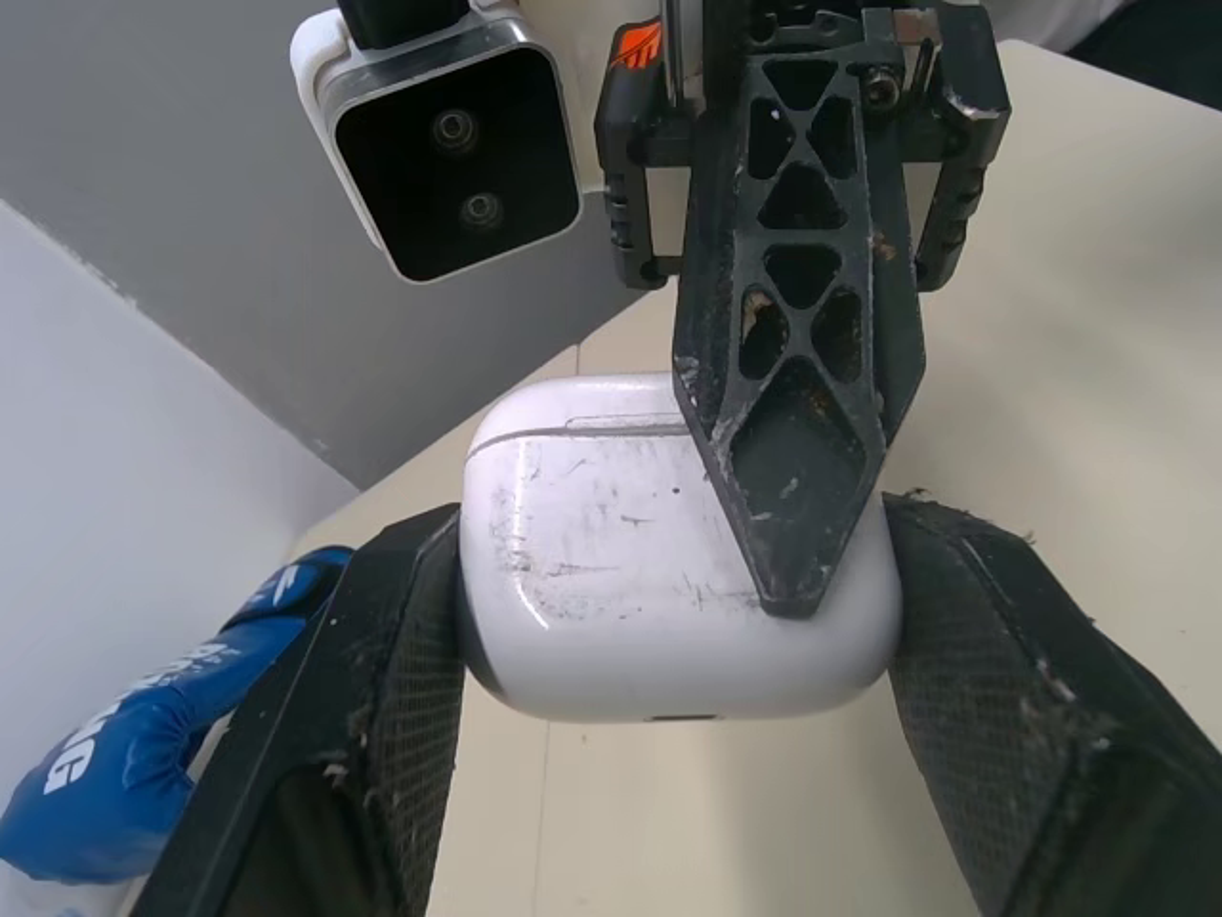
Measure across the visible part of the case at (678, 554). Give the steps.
True size ~ 3.7 cm
Endpoints: (674, 397), (684, 716)
Size in pixels = sqrt((684 - 674)**2 + (716 - 397)**2) = 319 px
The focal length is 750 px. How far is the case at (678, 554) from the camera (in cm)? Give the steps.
Distance from the camera = focal length * true size / size in pixels = 750 * 3.7 / 319 = 8.7 cm
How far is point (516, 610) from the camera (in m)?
0.08
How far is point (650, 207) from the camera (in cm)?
12.7
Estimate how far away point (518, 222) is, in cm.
14.8
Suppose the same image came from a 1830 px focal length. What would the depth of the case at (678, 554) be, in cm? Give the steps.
Distance from the camera = focal length * true size / size in pixels = 1830 * 3.7 / 319 = 21.2 cm
